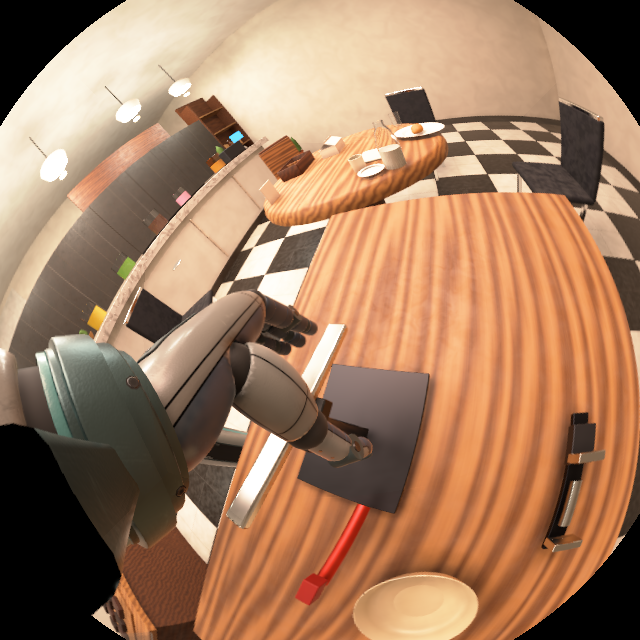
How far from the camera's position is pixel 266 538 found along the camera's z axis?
0.304m

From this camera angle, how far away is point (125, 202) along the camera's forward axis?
2.132m

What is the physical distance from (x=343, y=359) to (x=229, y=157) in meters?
3.741

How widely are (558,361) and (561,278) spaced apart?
19.0 centimetres

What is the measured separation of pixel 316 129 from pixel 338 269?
543.5 cm

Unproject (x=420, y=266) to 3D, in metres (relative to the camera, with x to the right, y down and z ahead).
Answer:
(0.232, -0.123, 0.475)

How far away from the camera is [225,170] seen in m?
2.633

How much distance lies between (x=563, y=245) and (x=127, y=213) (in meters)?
4.167

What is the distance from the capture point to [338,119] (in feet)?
11.754

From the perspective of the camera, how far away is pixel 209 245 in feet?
8.873

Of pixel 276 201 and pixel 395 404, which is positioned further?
pixel 276 201

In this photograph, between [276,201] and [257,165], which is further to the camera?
[257,165]

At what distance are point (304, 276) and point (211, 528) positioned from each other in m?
2.345

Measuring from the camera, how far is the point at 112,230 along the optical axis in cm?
205.3

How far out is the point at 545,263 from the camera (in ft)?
0.993

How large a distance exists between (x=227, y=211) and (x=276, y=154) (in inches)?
44.62

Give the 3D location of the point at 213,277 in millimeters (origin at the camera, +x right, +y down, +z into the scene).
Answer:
(-1449, -578, 2797)

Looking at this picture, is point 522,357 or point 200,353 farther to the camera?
point 522,357

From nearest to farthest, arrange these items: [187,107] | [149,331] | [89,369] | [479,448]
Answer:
1. [89,369]
2. [479,448]
3. [149,331]
4. [187,107]

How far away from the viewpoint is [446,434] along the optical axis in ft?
0.939

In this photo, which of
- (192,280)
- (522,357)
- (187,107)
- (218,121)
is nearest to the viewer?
(522,357)

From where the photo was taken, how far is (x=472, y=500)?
205mm

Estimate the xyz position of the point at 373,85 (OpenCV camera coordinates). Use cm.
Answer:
(106.4, -466.4, 263.5)
